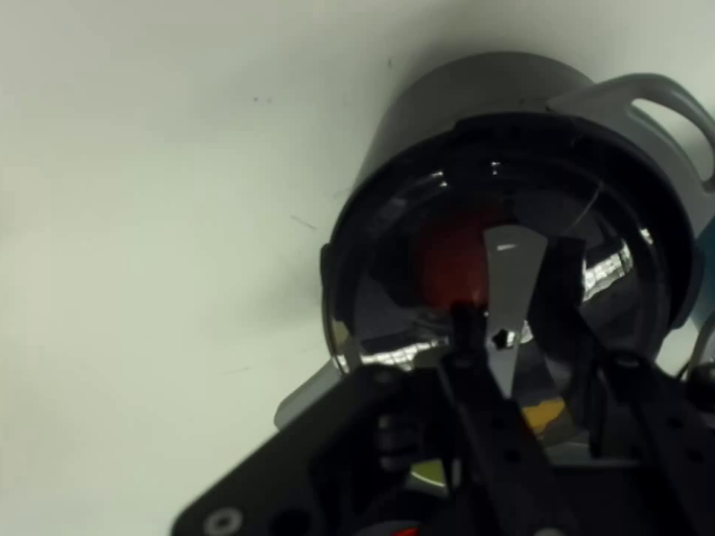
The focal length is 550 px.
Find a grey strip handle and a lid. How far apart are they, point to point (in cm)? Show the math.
Grey strip handle: pixel (602, 103), depth ≈ 14.4 cm
Lid: pixel (525, 170), depth ≈ 14.9 cm
Difference across the image ≈ 2.6 cm
Depth difference = 14.9 - 14.4 = 0.5 cm
Straight-line distance = √(difference across the image² + depth difference²) = √(2.6² + 0.5²) = 2.6 cm
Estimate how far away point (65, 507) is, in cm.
41.3
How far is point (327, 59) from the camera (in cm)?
22.4
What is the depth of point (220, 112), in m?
0.239
